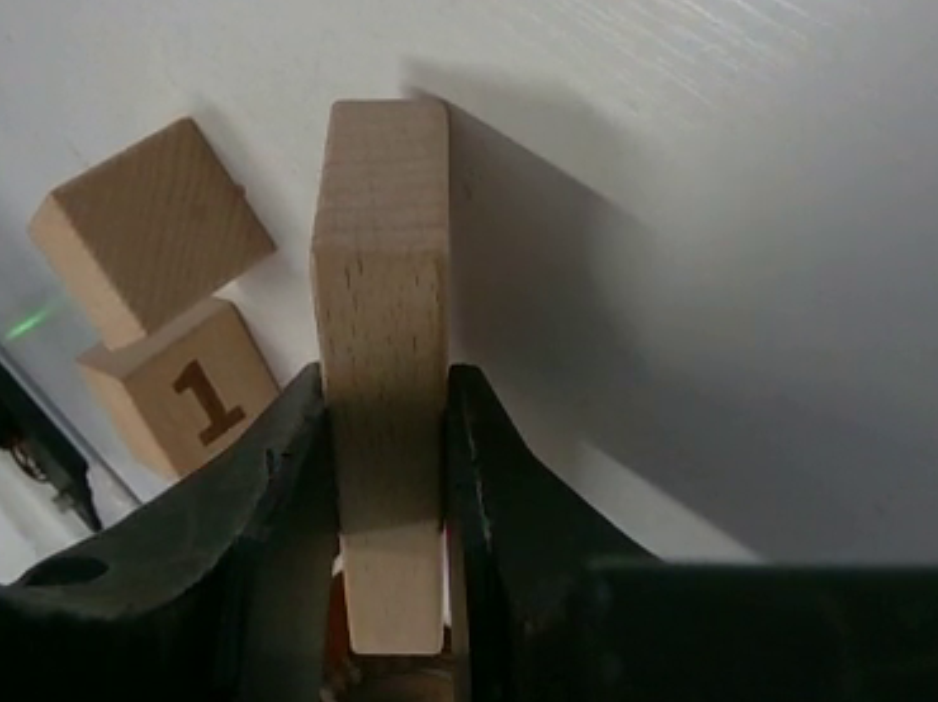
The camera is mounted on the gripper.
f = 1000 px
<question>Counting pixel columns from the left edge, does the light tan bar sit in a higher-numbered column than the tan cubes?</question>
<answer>Yes.</answer>
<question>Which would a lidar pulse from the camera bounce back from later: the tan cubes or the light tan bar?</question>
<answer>The tan cubes.</answer>
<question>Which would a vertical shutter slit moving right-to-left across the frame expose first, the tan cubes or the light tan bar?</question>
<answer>The light tan bar.</answer>
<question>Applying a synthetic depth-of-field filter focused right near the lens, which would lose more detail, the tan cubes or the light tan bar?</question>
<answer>The tan cubes.</answer>
